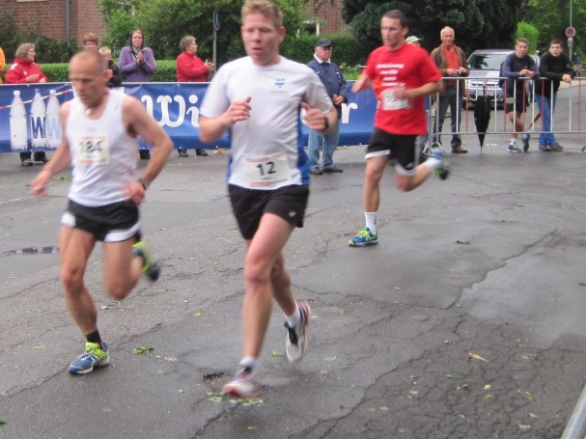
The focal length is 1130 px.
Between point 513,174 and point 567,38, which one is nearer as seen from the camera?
point 513,174

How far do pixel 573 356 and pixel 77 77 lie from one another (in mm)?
3305

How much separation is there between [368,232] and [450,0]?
2738 cm

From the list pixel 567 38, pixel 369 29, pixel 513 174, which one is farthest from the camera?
pixel 567 38

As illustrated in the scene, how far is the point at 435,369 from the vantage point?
21.3 ft

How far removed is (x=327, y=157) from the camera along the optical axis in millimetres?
15768

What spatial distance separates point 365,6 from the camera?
3713 centimetres

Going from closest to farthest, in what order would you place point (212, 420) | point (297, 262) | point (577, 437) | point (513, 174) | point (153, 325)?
point (577, 437) → point (212, 420) → point (153, 325) → point (297, 262) → point (513, 174)

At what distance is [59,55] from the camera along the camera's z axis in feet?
98.6

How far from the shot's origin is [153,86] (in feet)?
59.1

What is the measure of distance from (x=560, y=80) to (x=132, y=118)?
13.4m

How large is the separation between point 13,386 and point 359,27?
31.4 meters

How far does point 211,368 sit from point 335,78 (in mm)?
9618

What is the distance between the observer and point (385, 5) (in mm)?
36425

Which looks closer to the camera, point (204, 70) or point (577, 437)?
point (577, 437)

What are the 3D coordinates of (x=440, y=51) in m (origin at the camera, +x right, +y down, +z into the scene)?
(2.45, -2.80, 18.96)

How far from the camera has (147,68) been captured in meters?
18.0

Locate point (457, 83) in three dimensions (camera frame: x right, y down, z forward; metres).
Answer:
(2.60, -2.17, 18.15)

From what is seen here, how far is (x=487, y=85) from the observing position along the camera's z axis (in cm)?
1881

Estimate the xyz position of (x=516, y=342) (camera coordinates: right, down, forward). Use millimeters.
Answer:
(1351, 747, 7056)

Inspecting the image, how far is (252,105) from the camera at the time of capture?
620 centimetres

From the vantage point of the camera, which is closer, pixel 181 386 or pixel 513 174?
pixel 181 386

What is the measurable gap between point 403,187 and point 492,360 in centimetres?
355
